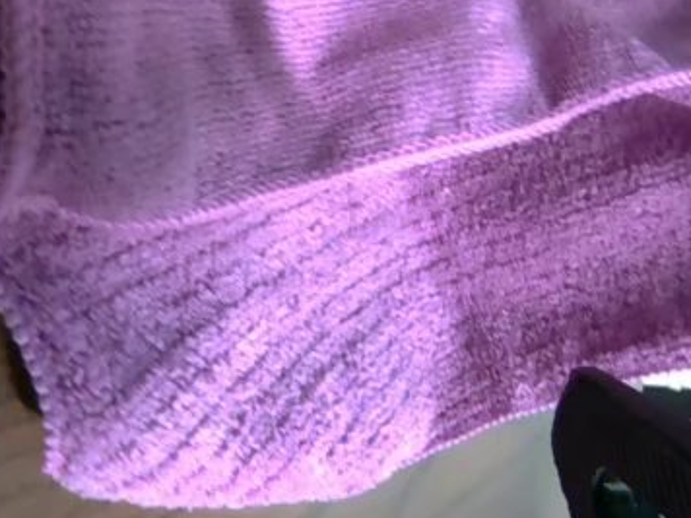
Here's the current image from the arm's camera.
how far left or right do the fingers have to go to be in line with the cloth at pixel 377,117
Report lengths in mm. 28 millimeters right
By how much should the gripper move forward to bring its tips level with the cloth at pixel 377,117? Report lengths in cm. About 6.8 centimeters
